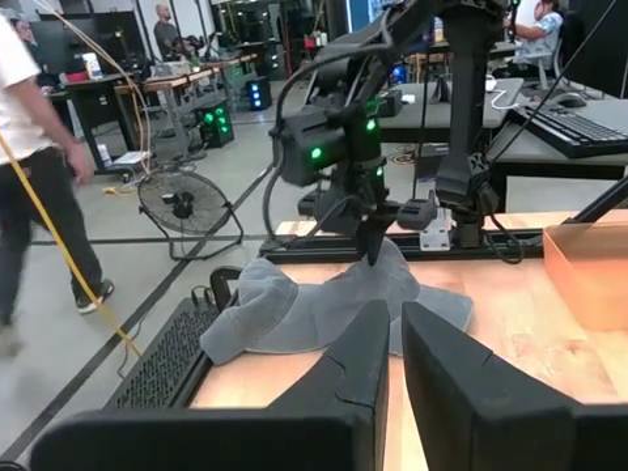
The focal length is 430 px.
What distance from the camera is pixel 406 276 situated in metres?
0.574

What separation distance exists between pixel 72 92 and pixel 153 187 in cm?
193.8

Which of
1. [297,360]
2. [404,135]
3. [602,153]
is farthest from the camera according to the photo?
[404,135]

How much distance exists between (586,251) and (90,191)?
433.9 cm

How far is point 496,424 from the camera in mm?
52

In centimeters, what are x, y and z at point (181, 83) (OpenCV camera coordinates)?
(-144.5, -167.1, 477.8)

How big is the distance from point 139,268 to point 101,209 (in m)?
1.281

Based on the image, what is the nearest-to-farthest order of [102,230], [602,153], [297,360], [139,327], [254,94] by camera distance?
[297,360], [602,153], [139,327], [102,230], [254,94]

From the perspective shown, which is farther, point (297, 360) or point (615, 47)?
point (615, 47)

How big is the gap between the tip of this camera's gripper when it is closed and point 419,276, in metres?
0.601

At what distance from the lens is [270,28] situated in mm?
5415

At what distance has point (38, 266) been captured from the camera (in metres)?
2.923

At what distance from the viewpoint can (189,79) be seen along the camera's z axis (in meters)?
4.884

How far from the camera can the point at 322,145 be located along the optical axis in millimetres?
440

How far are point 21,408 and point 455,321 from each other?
1.940 meters

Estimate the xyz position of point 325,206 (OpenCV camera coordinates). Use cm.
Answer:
(1.4, -3.4, 49.2)

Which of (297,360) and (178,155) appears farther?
(178,155)

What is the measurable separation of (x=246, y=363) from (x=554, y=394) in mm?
544

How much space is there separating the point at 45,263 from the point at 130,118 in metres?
2.202

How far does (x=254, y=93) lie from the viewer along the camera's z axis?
5.751 m

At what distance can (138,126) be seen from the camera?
4.660m

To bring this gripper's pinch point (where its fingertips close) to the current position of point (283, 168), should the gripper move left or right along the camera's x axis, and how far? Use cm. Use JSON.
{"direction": "left", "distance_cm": 5.2}

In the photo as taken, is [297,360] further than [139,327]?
No

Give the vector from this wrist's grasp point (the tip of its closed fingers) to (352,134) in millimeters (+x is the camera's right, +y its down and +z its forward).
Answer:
(24, -132, 361)

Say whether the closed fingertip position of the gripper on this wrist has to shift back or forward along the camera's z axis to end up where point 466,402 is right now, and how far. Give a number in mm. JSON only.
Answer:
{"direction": "back", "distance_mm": 48}

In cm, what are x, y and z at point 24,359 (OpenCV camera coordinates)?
(-135.0, 57.9, 207.5)

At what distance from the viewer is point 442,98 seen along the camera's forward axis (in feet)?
3.894
